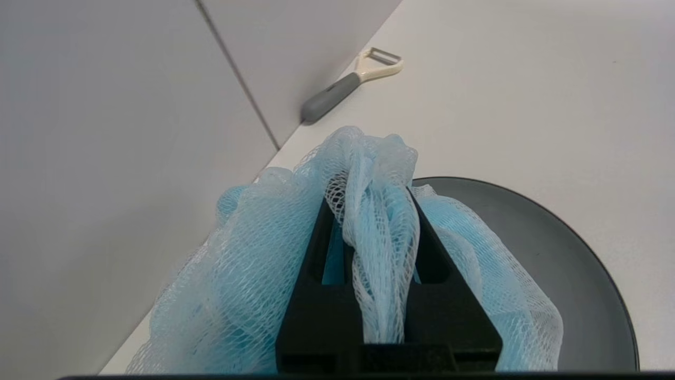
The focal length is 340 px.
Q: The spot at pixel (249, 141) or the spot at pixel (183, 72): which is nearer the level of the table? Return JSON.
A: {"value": "spot at pixel (249, 141)"}
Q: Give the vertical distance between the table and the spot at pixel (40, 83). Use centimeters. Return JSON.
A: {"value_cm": 19.6}
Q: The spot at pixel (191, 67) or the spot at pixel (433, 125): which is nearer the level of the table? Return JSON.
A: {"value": "spot at pixel (433, 125)"}
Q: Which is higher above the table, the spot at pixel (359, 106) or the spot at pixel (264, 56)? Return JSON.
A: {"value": "spot at pixel (264, 56)"}
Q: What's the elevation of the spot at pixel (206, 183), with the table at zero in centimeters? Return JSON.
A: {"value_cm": 4.9}
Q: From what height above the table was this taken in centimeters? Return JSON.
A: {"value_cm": 28.3}
